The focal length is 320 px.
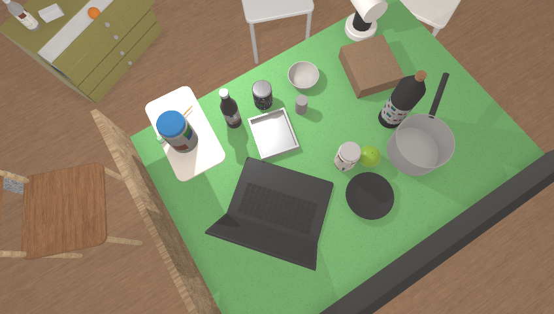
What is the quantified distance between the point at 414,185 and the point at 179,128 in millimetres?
843

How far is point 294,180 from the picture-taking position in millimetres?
1179

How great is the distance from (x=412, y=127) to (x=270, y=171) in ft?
1.877

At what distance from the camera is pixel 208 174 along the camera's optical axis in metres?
1.206

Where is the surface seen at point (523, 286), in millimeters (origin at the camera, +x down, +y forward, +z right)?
(768, 1917, 1468)

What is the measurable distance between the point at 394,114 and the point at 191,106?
695 millimetres

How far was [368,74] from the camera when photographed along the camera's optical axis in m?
1.243

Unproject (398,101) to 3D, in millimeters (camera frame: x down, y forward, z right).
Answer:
(-183, 1066, 403)

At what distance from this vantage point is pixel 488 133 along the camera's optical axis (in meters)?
1.230

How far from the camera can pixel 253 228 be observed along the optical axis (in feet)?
3.519

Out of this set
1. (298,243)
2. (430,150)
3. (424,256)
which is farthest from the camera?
(430,150)

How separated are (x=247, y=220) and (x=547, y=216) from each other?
2.031m

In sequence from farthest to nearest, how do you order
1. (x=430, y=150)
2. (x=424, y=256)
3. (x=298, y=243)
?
(x=430, y=150) > (x=298, y=243) > (x=424, y=256)

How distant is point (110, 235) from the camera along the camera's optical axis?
81.32 inches

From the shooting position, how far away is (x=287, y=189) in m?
1.170

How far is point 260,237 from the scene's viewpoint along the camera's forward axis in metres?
1.013

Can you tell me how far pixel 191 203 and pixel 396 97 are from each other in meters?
0.805

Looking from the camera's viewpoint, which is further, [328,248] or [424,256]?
[328,248]

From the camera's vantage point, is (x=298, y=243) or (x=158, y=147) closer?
(x=298, y=243)

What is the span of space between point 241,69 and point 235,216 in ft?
5.067

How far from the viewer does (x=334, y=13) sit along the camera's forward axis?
100.57 inches

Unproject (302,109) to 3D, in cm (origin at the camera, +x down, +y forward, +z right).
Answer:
(-18.0, 122.5, 9.6)
